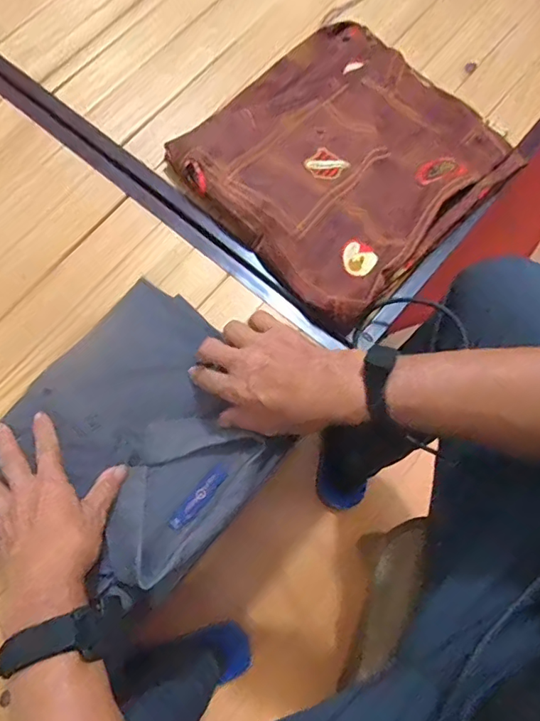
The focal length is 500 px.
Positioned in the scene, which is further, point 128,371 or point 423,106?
point 423,106

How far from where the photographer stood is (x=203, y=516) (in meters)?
0.450

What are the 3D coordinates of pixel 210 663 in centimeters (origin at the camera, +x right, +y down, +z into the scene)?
(-8.0, 41.2, 64.0)

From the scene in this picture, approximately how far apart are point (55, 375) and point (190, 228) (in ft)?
0.714

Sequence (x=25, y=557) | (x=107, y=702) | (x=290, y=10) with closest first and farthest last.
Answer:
(x=107, y=702) < (x=25, y=557) < (x=290, y=10)

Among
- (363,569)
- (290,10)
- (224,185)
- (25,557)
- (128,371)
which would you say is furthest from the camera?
(363,569)

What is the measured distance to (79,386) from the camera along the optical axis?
0.481m

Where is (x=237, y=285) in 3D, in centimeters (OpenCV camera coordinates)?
(-3.6, -7.9, 55.3)

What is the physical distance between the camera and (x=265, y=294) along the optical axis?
0.552 meters

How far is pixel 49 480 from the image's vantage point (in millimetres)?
403

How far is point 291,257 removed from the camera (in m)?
0.542

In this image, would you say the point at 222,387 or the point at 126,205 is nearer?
the point at 222,387

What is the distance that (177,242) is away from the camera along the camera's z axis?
0.564m

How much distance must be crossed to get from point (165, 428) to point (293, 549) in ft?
1.782

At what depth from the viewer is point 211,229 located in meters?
0.569

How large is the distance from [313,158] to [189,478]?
374 millimetres

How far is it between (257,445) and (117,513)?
14.4 cm

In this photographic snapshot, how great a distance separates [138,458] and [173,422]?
4.9cm

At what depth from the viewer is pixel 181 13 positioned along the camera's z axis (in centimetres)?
70.7

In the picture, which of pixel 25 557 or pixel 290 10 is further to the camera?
pixel 290 10

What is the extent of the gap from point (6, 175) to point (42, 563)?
0.435 meters

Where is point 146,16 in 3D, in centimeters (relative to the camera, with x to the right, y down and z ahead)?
(-16.6, -45.0, 70.9)

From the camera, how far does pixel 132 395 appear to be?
0.491 metres
